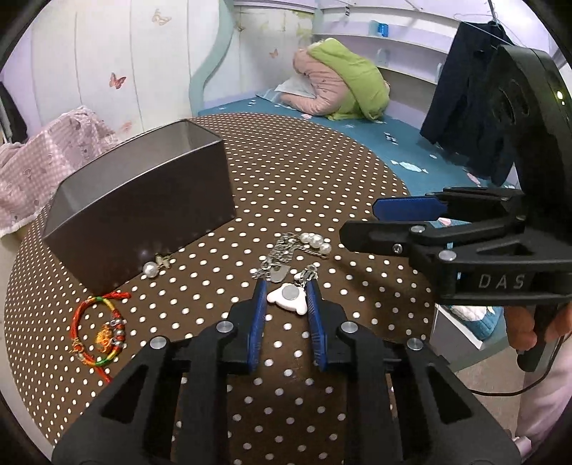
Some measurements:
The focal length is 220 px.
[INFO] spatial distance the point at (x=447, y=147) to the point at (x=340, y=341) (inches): 50
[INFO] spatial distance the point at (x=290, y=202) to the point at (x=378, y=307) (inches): 4
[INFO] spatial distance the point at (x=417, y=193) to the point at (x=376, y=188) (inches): 23
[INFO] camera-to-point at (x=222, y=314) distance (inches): 5
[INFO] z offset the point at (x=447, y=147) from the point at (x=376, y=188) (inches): 27
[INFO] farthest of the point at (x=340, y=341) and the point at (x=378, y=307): point at (x=378, y=307)
